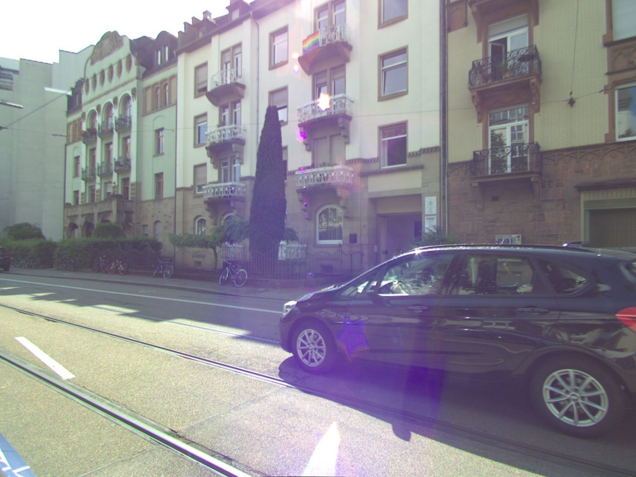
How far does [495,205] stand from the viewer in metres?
16.4

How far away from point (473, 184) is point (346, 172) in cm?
624

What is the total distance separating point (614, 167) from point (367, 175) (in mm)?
9501

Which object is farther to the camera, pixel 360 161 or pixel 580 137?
pixel 360 161

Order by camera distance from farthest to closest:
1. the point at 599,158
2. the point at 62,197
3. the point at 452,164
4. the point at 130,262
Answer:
the point at 62,197 > the point at 130,262 > the point at 452,164 > the point at 599,158

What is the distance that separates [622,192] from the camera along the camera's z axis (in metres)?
14.0

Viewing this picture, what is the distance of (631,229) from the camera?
45.5ft

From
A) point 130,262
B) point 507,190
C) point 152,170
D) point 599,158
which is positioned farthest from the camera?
point 152,170

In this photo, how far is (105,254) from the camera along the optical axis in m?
24.7

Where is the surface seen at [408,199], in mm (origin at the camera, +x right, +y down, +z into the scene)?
(4334, -1816, 19226)

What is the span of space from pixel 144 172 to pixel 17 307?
2368cm

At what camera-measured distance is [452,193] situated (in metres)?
17.3

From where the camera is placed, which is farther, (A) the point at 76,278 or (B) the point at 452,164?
(A) the point at 76,278

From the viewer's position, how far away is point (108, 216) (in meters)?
31.0

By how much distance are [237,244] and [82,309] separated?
10.4m

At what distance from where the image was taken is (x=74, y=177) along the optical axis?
131 ft

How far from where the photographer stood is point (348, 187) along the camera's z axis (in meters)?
19.7

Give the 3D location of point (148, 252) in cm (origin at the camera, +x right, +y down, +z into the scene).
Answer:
(-1111, 87, 2560)

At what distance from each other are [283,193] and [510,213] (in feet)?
30.2

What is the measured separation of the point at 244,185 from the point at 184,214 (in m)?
6.78

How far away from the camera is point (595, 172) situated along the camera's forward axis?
14436 mm

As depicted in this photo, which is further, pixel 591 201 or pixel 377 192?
pixel 377 192

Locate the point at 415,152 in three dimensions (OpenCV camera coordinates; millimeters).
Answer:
(4451, -3868, 18398)
